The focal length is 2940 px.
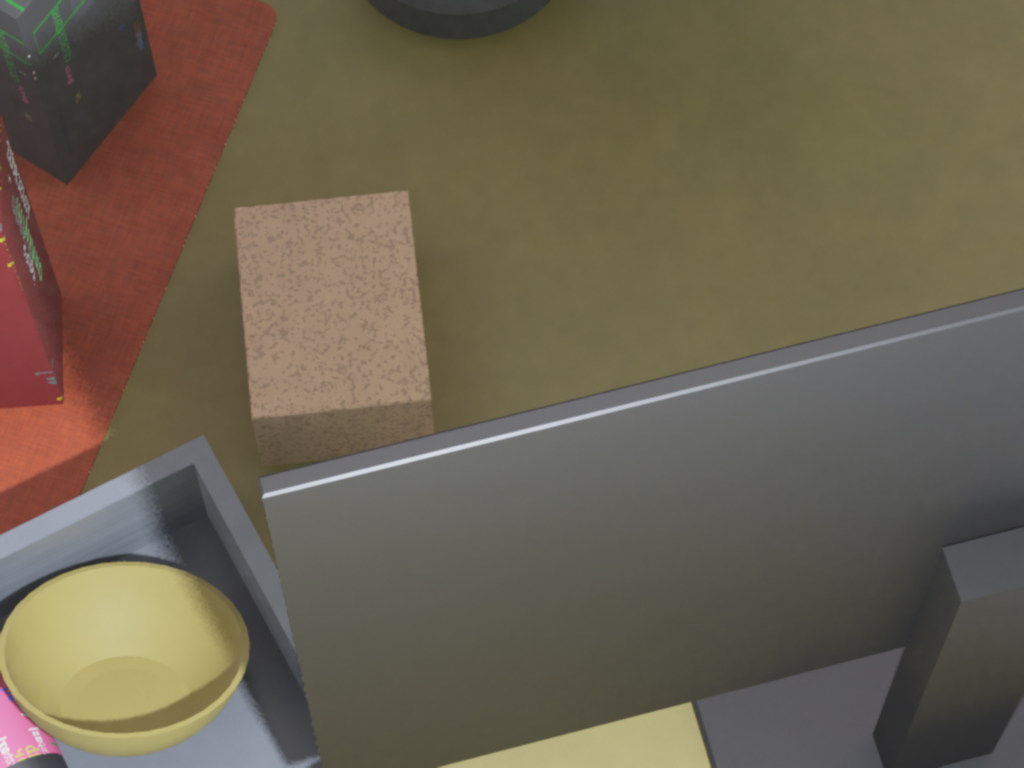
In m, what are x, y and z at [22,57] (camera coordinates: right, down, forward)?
(-0.248, -0.166, 1.493)

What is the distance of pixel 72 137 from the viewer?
1588 mm

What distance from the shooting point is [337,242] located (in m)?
1.53

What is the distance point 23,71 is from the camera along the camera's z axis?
1509 mm

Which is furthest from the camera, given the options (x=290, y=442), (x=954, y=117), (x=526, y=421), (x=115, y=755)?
(x=954, y=117)

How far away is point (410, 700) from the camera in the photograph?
4.058 ft

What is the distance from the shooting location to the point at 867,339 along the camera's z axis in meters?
1.01

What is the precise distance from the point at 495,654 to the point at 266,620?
315mm

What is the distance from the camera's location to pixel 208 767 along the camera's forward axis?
148.2cm

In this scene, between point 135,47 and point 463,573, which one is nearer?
point 463,573

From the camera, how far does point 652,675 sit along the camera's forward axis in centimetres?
129.6

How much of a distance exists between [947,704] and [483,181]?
1.385 ft

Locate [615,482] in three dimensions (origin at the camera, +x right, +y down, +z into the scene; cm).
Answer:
(3.8, 3.6, 106.7)

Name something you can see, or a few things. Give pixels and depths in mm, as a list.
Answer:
- bowl (124, 657): 1496 mm

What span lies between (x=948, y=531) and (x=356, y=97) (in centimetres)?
54.4

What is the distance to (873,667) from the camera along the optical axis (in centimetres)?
149.6

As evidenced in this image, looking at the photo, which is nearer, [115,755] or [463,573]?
[463,573]

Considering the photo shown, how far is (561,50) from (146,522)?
36.7 centimetres
